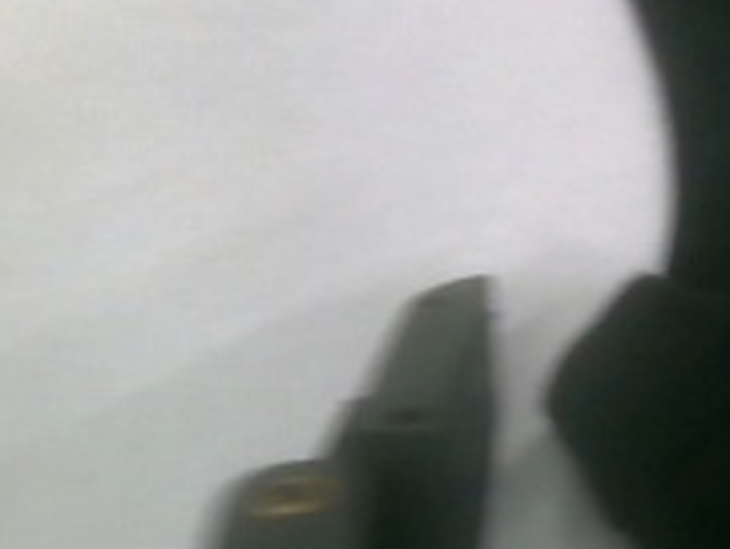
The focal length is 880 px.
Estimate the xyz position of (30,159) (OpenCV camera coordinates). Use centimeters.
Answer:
(-4.5, -1.6, 13.4)

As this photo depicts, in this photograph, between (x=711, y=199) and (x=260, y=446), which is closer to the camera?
(x=260, y=446)

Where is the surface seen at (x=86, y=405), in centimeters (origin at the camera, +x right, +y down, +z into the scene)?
(-3.4, 1.7, 12.0)

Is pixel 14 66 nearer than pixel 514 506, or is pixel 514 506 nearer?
pixel 514 506

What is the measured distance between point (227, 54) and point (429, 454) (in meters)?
0.09

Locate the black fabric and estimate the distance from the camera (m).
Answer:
(651, 417), 0.116 m

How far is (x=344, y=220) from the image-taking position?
0.13 meters

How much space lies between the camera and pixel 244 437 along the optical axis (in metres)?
0.12

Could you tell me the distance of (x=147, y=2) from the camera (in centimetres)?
14.4

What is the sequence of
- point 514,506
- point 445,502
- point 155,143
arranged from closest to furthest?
point 445,502 → point 514,506 → point 155,143

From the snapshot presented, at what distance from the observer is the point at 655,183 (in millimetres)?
132

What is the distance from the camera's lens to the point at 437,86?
13.6cm

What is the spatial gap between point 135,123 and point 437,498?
8.3 centimetres

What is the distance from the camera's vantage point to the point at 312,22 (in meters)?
0.14

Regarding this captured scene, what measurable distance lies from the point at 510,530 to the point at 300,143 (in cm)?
6.3

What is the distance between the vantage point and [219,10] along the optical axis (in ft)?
0.47

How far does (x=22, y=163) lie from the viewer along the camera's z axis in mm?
134
